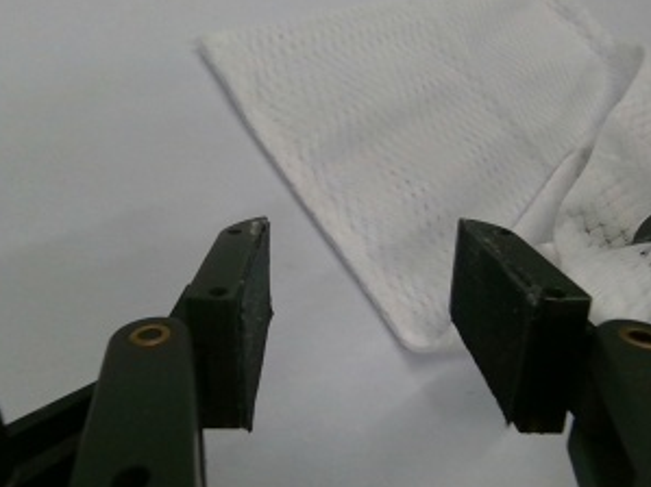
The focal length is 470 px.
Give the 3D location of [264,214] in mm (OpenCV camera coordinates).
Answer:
(-23, -11, 174)

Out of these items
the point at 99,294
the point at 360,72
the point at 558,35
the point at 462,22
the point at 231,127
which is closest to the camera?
the point at 99,294

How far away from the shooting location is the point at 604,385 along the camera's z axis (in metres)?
0.066

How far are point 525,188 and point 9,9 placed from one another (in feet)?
0.764

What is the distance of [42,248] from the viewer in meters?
0.141

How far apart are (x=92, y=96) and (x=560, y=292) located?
166mm

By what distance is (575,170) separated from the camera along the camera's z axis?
255mm

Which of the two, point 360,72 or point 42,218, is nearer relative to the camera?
point 42,218

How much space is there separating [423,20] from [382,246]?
5.96 inches

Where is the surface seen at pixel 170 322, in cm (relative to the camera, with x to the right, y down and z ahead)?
(-2.5, 1.3, 7.5)

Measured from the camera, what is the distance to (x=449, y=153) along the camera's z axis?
0.737ft

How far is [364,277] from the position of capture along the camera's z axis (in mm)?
178

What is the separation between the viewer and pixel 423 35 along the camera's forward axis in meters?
0.259

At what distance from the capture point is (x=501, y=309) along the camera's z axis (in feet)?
0.281

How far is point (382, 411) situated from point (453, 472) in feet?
0.104

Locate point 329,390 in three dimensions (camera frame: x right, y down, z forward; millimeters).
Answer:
(1, 48, 154)

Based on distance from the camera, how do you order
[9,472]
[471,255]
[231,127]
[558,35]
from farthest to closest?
1. [558,35]
2. [231,127]
3. [471,255]
4. [9,472]

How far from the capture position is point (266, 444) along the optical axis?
5.50 inches

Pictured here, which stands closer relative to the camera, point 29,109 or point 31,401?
point 31,401

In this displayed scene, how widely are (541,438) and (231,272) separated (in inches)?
5.90

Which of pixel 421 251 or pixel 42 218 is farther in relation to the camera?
pixel 421 251

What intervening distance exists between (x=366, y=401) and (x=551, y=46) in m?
0.266

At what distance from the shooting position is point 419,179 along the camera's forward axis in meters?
0.210
